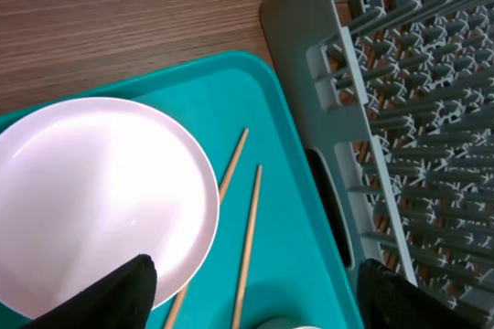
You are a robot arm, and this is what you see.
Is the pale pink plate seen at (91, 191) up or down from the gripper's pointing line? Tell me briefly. Move the gripper down.
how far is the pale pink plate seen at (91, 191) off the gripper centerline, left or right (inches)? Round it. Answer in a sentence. The left/right displacement of the pale pink plate relative to the tool tip is 6 inches to the left.
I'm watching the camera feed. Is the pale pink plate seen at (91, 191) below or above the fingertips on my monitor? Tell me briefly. The pale pink plate seen at (91, 191) appears above the fingertips in the shot.
